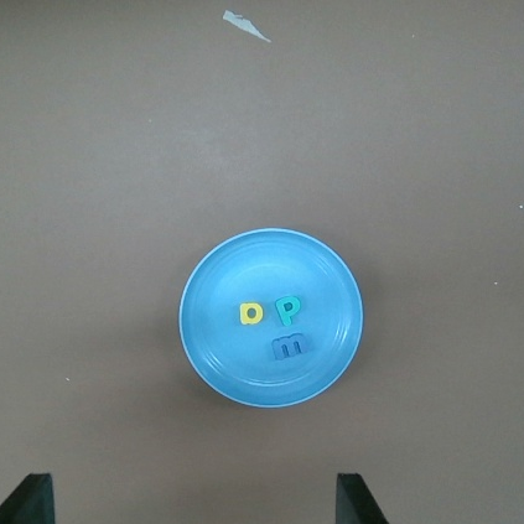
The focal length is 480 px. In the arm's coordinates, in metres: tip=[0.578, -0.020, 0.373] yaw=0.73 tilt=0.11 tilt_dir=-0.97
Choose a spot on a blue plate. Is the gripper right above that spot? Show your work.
Blue plate: pixel (270, 310)
Spot straight below the gripper: (222, 291)
Gap right in the picture ~ 0.053 m
Gap up in the picture ~ -0.022 m
Picture right, in the arm's axes = (cos(yaw), sin(yaw)) = (cos(0.73), sin(0.73)) = (0.745, 0.667)
Picture up, in the arm's axes = (-sin(yaw), cos(yaw)) = (-0.667, 0.745)
Move = gap right * picture right + gap up * picture up = 0.053 * (0.745, 0.667) + (-0.022) * (-0.667, 0.745) = (0.054, 0.019) m
Goal = tip + move = (0.578, -0.020) + (0.054, 0.019) = (0.632, -0.001) m
Distance to move = sqrt(0.054**2 + 0.019**2) = 0.057 m
Lined up (within 0.02 m)? 0.057 >= 0.02, so no
